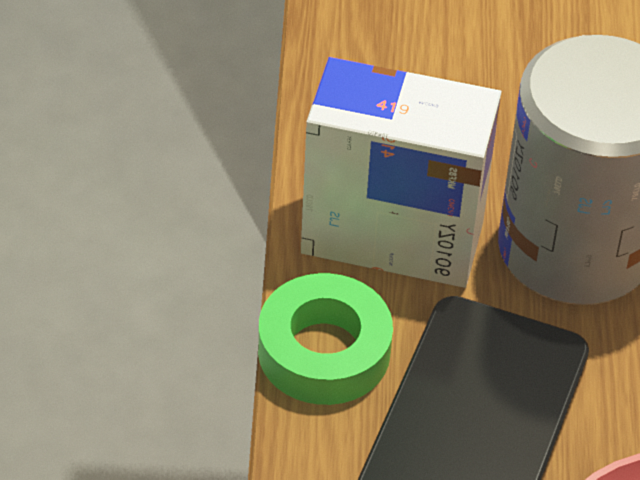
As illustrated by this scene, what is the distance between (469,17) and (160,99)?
0.819m

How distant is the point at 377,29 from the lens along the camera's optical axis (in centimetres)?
116.2

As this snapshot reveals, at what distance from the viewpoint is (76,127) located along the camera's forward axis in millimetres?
1935

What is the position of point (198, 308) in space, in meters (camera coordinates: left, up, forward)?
(0.098, -0.055, 1.812)

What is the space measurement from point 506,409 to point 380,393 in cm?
5.7

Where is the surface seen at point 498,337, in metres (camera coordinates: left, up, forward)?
(-0.081, -0.044, 1.024)

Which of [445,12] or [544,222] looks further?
[445,12]

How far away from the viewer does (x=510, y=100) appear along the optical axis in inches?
44.59

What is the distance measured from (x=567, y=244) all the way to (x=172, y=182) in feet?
3.010

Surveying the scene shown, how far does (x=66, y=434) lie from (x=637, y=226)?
80.9 cm

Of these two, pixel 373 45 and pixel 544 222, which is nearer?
pixel 544 222

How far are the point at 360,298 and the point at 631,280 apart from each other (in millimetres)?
127

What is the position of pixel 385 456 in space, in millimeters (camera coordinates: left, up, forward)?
(-28, -94, 979)

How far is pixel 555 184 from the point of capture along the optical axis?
98.9 cm

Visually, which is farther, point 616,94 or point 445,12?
point 445,12

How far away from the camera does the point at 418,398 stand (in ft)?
3.282

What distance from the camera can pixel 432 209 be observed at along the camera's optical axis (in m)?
1.016

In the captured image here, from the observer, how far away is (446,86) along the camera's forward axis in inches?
39.73

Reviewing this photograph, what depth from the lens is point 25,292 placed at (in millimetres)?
1816

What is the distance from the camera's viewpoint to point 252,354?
1.784m

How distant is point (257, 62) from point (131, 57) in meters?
0.112
